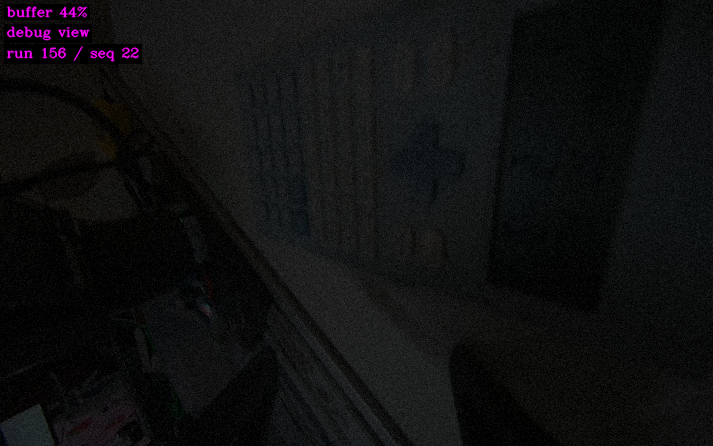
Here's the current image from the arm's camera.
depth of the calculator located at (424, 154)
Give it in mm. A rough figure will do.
74 mm.
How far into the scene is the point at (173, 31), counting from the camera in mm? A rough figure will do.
172 mm.
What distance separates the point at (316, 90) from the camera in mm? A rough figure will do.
92 mm.
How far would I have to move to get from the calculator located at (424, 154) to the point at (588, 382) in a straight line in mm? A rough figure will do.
76 mm.
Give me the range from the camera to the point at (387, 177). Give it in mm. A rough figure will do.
84 mm.
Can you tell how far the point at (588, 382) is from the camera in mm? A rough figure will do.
70 mm.
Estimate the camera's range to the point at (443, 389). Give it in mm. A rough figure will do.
99 mm.
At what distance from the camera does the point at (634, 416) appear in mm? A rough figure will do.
65 mm.
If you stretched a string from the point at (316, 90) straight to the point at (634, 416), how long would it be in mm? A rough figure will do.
130 mm.
